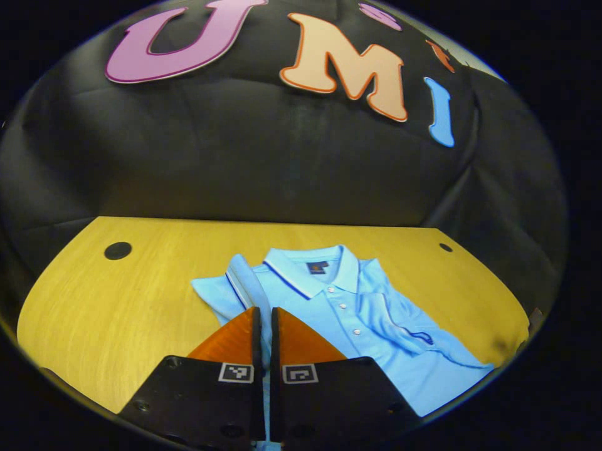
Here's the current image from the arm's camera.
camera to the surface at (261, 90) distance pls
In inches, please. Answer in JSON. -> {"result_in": 10.8}
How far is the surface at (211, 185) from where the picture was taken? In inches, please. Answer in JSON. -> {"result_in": 13.8}
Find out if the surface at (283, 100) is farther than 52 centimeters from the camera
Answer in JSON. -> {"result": false}
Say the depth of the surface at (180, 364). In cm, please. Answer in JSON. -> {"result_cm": 5.2}
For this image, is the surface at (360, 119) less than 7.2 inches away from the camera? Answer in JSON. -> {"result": false}
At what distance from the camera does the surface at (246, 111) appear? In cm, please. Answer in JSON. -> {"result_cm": 29.0}
